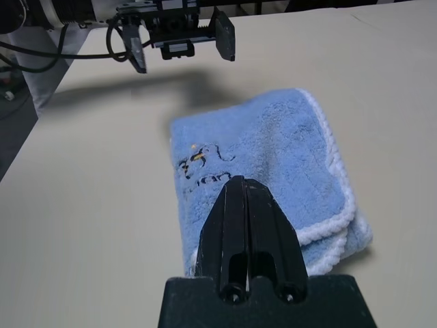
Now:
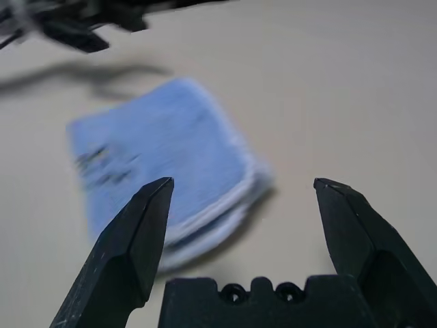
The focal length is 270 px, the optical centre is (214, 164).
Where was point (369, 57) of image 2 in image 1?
out of view
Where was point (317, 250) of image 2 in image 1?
out of view
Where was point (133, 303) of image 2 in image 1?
on the gripper
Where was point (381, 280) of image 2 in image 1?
on the gripper
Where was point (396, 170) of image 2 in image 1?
out of view
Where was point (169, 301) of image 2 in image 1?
on the gripper
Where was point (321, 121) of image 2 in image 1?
out of view
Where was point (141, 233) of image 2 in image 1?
on the gripper
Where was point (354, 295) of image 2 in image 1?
on the gripper
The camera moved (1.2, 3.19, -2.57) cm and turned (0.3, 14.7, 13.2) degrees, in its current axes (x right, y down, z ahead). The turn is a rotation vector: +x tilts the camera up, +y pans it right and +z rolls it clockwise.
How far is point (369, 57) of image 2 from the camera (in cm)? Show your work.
Same point in image 1: out of view, so can't triangulate
Depth by eye ~ 37.1 cm
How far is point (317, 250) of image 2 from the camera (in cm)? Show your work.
Same point in image 1: out of view, so can't triangulate
Depth by eye ~ 16.3 cm
